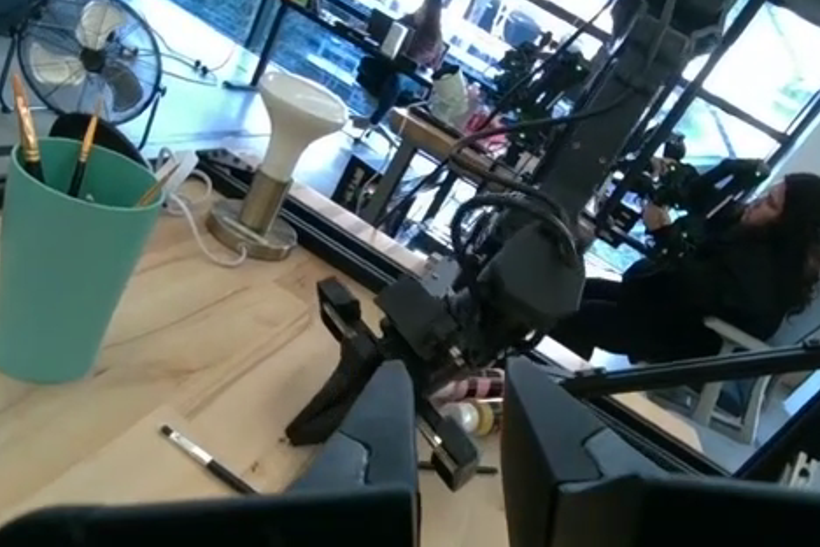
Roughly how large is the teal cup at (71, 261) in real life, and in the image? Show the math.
True size ≈ 13.5 cm
Opposite edges: (51, 383), (88, 162)
Apparent size = √((88 − 51)² + (383 − 162)²) = 224 px
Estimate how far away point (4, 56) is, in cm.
283.0
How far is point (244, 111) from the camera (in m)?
3.76
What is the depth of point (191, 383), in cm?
40.1
